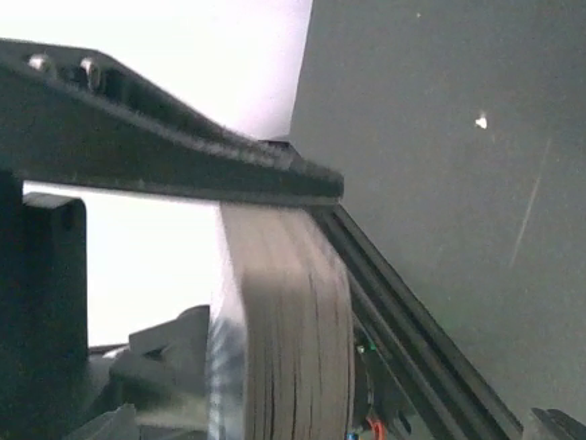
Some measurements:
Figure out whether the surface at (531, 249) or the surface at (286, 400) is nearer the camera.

the surface at (286, 400)

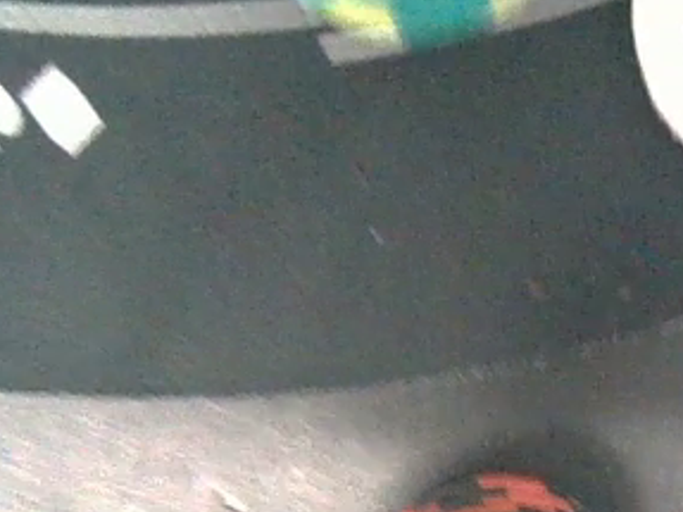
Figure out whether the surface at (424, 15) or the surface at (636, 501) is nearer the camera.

the surface at (424, 15)

